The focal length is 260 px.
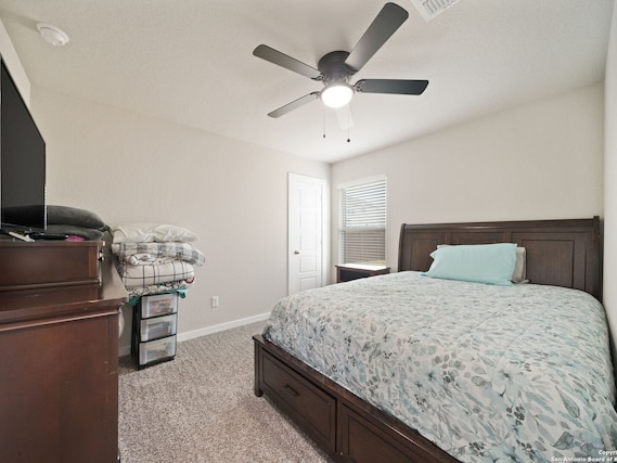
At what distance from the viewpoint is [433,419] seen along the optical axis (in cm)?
103

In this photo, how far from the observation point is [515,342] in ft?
3.66

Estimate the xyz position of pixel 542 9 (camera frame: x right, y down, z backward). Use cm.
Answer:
(133, -127, -156)

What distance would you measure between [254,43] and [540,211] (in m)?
2.90

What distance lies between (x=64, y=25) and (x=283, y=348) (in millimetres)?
2459

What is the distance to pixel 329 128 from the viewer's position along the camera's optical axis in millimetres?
3102

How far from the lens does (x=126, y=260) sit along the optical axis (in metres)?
2.16

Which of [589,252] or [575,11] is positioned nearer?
[575,11]

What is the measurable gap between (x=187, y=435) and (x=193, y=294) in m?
1.62

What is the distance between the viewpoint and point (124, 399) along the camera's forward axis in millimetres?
1826

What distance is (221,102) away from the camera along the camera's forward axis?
2444 mm

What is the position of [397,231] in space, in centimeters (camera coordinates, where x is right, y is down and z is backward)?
(121, 0, -366)

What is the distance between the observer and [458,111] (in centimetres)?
274

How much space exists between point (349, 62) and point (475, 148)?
6.75ft

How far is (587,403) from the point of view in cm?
81

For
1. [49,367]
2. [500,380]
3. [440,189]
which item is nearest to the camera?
[49,367]

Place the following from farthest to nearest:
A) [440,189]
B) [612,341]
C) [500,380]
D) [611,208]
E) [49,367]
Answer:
1. [440,189]
2. [611,208]
3. [612,341]
4. [500,380]
5. [49,367]

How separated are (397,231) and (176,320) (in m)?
2.89

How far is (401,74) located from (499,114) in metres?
1.40

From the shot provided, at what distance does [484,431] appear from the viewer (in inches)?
35.7

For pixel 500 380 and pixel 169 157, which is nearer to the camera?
pixel 500 380

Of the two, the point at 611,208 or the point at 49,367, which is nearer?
the point at 49,367

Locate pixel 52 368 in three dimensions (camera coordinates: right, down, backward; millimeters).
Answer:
(-685, 365, -668)
